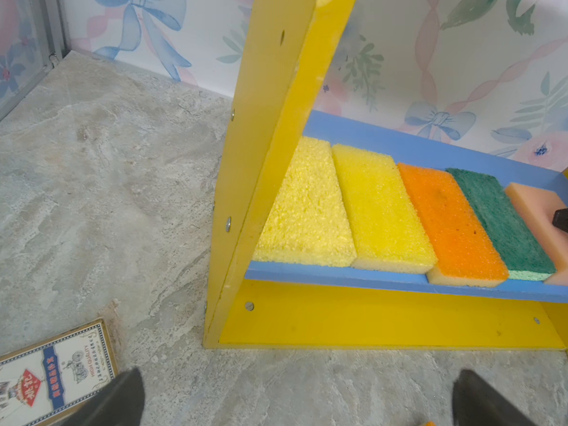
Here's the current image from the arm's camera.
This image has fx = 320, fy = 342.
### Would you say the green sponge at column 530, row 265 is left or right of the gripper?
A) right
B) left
A) right

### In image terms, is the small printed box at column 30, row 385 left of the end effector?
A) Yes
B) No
A) Yes

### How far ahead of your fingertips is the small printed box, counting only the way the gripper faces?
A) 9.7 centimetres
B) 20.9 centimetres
A) 9.7 centimetres

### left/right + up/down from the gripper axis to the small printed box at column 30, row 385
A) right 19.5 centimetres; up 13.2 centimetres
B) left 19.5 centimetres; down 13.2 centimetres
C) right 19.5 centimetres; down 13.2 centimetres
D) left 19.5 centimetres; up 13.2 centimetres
B) left 19.5 centimetres; down 13.2 centimetres

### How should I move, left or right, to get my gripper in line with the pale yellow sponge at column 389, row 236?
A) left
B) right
B) right

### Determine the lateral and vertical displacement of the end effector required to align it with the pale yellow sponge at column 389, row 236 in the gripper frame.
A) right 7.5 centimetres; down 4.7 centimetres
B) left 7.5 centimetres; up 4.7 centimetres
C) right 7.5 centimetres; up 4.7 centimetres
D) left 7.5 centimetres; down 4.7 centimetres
A) right 7.5 centimetres; down 4.7 centimetres

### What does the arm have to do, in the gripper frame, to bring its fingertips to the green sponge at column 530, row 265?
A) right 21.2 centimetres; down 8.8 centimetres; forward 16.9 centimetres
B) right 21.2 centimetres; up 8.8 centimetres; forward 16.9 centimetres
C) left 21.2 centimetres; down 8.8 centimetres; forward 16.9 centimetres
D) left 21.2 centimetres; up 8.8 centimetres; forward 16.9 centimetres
A) right 21.2 centimetres; down 8.8 centimetres; forward 16.9 centimetres

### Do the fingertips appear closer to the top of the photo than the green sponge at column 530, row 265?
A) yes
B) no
B) no

